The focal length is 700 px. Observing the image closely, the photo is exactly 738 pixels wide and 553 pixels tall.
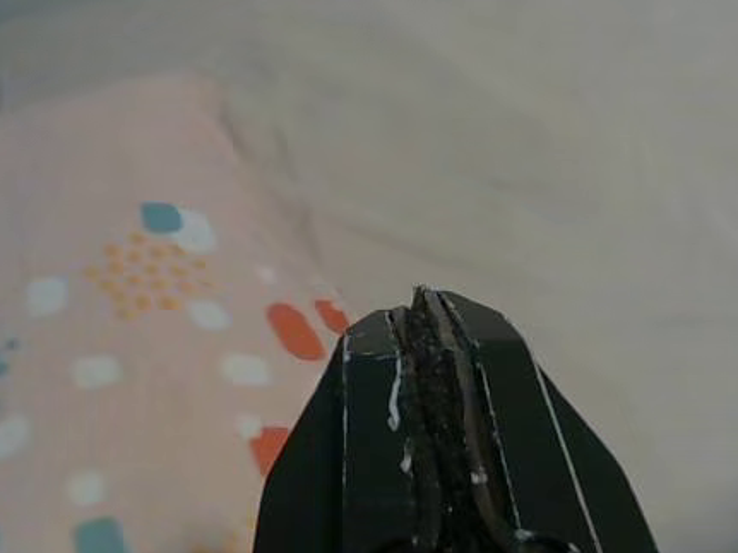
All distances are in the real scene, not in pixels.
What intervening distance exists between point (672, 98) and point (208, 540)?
0.54 metres

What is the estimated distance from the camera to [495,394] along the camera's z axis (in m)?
0.07

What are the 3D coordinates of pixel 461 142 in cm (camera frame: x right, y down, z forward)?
(7.9, -11.5, 59.5)

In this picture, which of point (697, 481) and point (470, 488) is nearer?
point (470, 488)

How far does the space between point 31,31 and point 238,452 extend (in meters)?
0.72

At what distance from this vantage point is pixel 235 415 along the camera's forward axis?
28.9cm

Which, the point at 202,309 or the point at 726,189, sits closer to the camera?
the point at 202,309

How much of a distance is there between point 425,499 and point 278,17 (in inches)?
30.60

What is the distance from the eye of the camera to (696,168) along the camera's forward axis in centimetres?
55.5

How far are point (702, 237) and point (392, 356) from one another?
50.1 cm

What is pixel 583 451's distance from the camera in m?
0.07

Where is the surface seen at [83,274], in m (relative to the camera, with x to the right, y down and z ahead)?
(-0.140, -0.001, 0.331)

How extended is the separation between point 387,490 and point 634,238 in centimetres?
49.9

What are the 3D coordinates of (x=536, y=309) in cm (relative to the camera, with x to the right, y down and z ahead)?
(11.8, 2.3, 49.2)

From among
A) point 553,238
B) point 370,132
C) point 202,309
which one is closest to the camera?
point 202,309

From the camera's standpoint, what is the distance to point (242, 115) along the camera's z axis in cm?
65.0

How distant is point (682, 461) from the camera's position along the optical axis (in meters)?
0.42

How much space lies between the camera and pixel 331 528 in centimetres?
6.4

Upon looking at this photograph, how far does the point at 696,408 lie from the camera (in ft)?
1.44

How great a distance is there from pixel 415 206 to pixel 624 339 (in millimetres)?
188

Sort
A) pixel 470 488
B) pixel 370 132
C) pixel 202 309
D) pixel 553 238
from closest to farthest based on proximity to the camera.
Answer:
pixel 470 488, pixel 202 309, pixel 553 238, pixel 370 132

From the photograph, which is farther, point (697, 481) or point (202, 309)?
point (697, 481)

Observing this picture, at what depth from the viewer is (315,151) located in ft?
1.99
